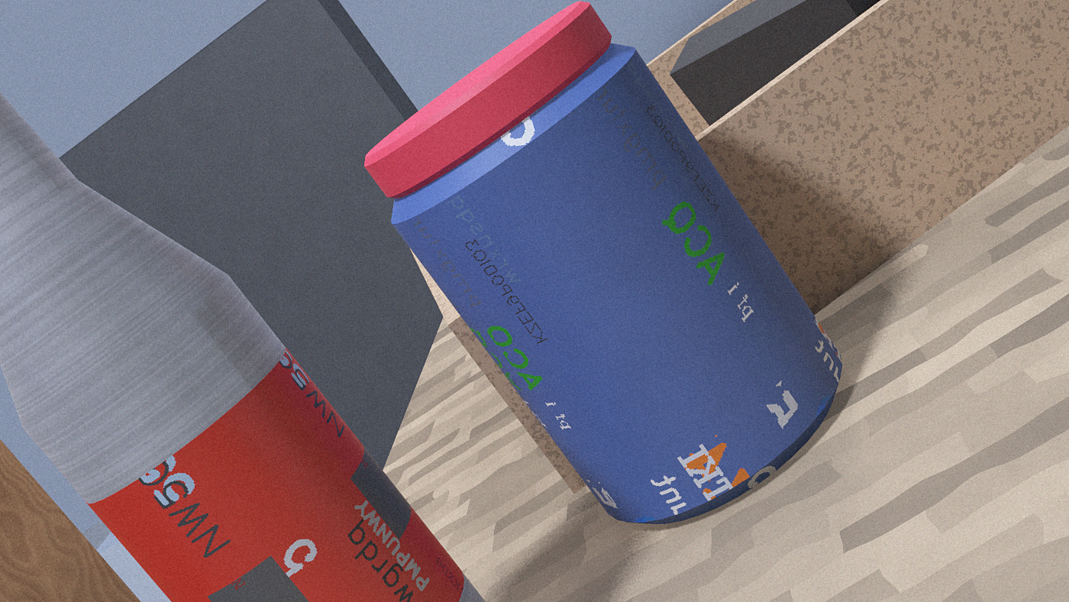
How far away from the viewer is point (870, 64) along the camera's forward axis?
44.1 centimetres

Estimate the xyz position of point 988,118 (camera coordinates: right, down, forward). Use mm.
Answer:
(159, -64, 450)

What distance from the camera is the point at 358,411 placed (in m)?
2.778

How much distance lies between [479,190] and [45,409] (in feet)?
0.399

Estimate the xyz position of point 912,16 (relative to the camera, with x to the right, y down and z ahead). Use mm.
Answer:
(130, -98, 441)

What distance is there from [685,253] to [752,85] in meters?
0.210

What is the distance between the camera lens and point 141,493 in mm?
291

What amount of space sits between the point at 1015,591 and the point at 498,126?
0.169m

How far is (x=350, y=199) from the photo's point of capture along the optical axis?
2637 millimetres

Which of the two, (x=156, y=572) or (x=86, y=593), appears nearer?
(x=156, y=572)

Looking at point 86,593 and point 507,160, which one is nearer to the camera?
point 507,160

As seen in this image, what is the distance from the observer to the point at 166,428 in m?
0.287

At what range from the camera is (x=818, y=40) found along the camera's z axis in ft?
1.691

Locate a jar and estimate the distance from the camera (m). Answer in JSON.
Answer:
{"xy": [610, 272], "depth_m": 0.346}

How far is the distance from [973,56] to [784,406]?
0.164 meters

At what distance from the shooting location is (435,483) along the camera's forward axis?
558 mm

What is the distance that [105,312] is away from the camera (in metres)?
0.286

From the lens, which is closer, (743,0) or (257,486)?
(257,486)
